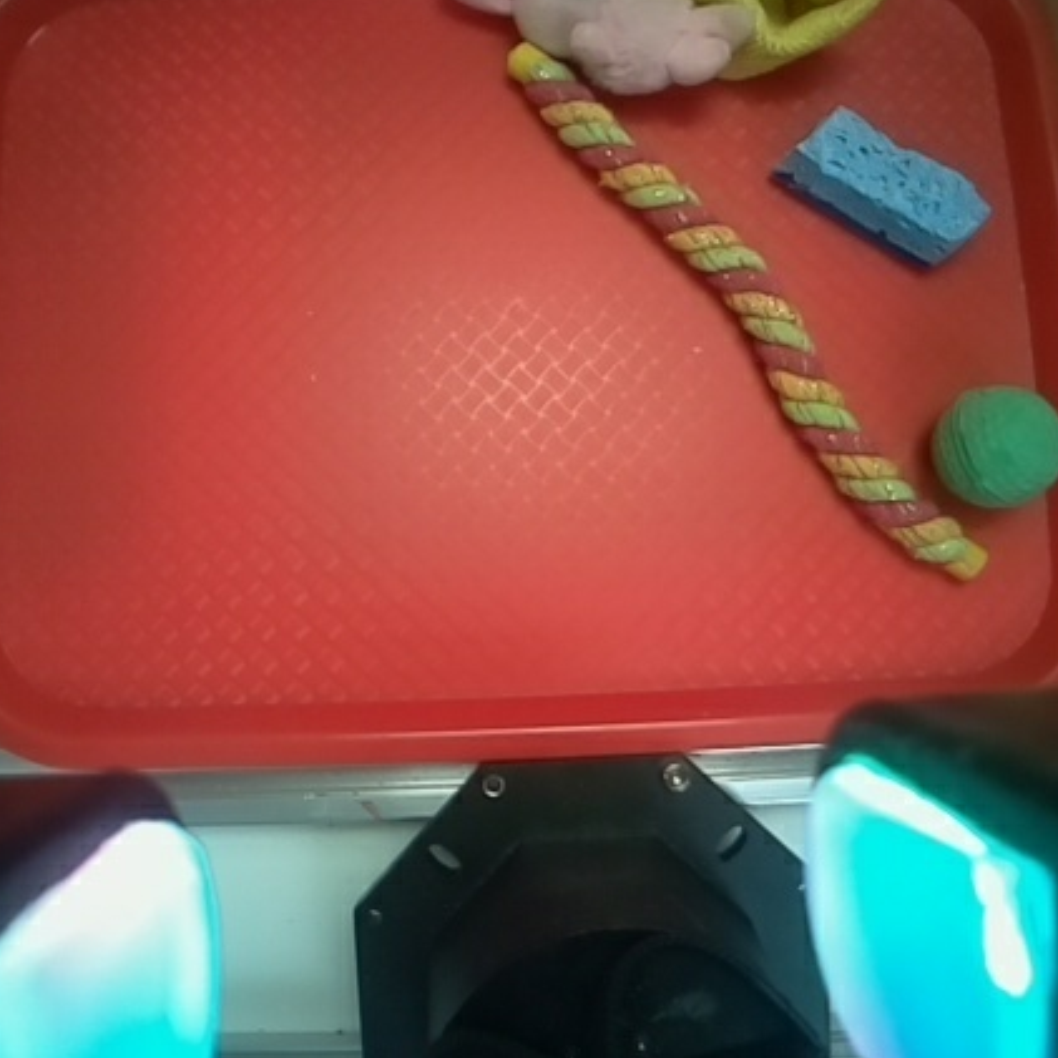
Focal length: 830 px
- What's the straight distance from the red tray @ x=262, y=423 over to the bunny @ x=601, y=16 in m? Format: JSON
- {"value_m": 0.19}
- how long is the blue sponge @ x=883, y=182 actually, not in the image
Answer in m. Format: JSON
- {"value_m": 0.07}
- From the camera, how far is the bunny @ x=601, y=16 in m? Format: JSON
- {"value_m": 0.28}
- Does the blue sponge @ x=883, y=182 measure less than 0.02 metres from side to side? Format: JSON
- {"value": false}
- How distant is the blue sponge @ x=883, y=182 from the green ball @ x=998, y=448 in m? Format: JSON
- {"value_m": 0.10}
